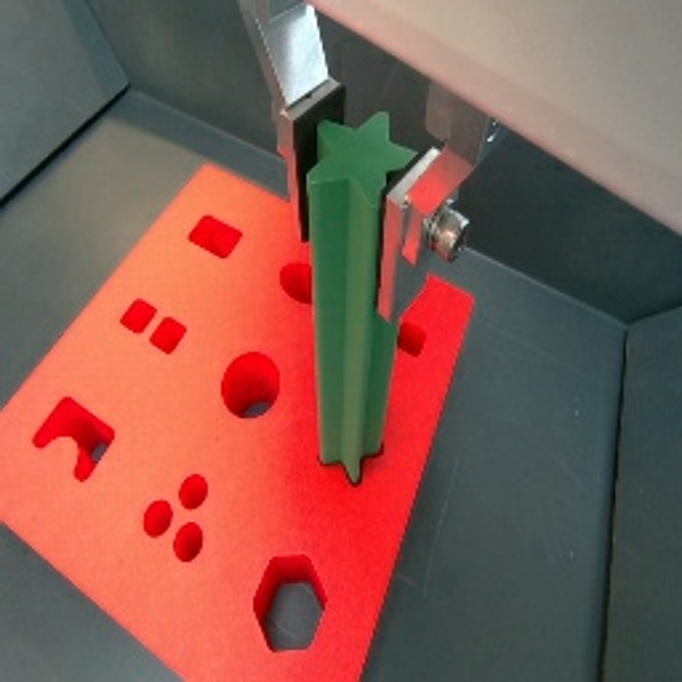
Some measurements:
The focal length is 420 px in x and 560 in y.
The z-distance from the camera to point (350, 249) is 5.5 in.
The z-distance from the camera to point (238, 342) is 10.5 in.
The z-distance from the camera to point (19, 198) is 15.3 in.
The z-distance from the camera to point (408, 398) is 10.0 in.
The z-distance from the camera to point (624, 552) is 10.0 in.
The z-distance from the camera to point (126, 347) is 10.3 in.
